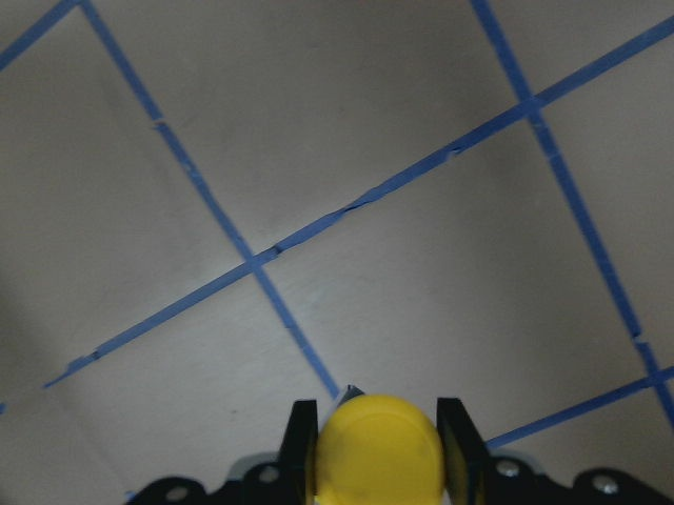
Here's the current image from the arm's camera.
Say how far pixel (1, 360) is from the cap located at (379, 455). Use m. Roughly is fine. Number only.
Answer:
0.47
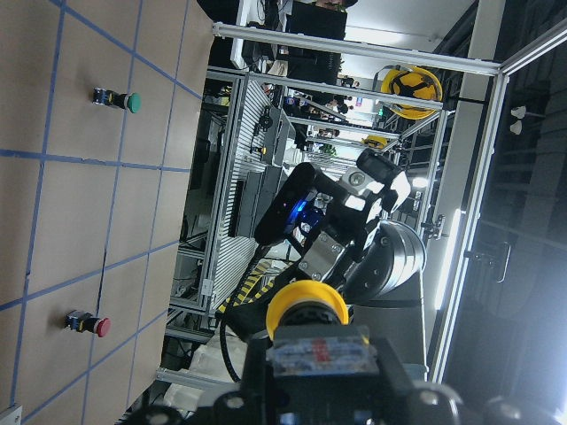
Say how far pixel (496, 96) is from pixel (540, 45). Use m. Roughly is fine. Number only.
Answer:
0.17
